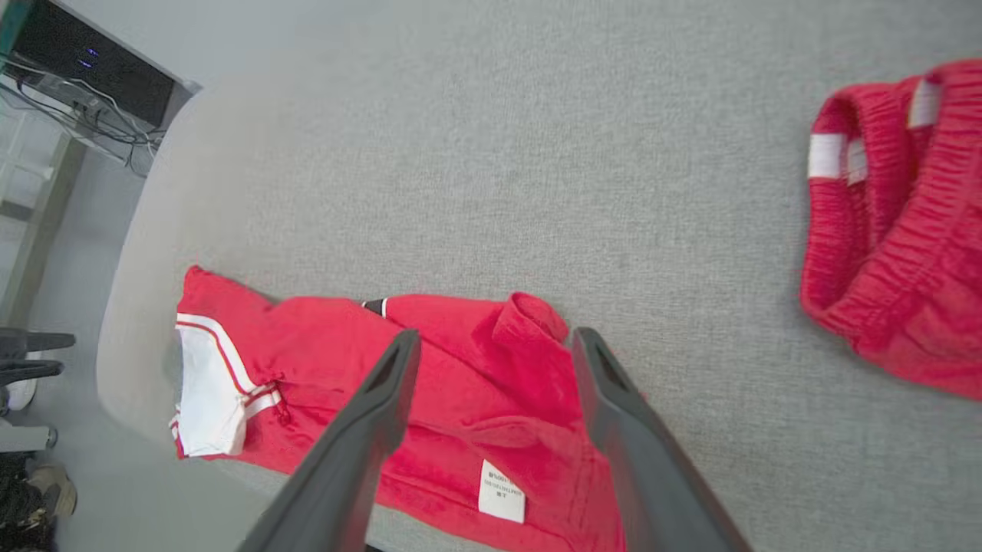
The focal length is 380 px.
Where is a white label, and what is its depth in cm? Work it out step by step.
Pixel: (502, 491)
Opposite edges: (480, 489), (524, 493)
Apparent size = √((524 - 480)² + (493 - 489)²) = 44 px
Actual size ≈ 2.3 cm
Distance = focal length × actual size / apparent size = 380 × 2.3 / 44 = 19.9 cm
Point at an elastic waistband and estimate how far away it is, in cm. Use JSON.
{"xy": [898, 229], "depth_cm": 12.3}
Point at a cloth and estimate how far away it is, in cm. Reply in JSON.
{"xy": [460, 383], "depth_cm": 19.6}
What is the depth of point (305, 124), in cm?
36.9
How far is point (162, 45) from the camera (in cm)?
75.3
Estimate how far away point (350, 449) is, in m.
0.066
